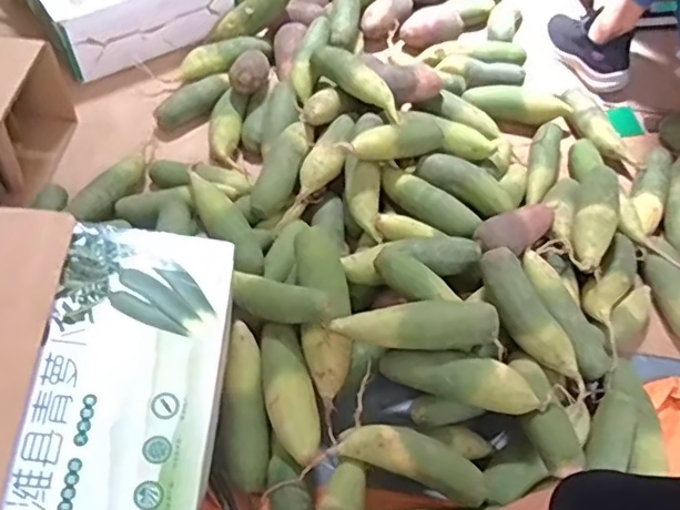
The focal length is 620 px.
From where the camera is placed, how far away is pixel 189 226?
0.986m

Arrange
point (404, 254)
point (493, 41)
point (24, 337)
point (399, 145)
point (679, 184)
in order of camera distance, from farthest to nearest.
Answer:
point (493, 41) → point (679, 184) → point (399, 145) → point (404, 254) → point (24, 337)

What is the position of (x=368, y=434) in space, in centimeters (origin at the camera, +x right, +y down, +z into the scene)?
(3.5, 21.9, 73.8)

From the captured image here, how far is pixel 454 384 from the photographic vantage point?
2.522 feet

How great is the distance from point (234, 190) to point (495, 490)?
0.602m

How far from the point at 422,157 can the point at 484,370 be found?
41.9 cm

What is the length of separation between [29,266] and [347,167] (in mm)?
490

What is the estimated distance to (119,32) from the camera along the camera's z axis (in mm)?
1218

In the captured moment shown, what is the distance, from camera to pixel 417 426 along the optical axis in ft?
2.650

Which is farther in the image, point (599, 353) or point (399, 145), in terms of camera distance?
point (399, 145)

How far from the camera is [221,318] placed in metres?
0.703

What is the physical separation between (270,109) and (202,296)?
1.689 ft

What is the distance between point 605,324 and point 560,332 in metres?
0.109

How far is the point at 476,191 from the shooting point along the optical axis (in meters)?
1.004

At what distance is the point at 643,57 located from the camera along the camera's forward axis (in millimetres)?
1442

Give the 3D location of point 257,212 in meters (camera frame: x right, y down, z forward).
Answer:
(-0.128, -0.064, 0.974)

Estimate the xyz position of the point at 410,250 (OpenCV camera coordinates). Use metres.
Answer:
(0.101, -0.005, 0.891)

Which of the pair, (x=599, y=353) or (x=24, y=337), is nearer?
(x=24, y=337)

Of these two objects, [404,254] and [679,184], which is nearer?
[404,254]

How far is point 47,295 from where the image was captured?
67.9 cm

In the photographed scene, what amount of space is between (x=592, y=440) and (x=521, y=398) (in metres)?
0.137

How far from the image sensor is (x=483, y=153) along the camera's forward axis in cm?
106.0

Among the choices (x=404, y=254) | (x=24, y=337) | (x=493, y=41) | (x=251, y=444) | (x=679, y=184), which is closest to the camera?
(x=24, y=337)
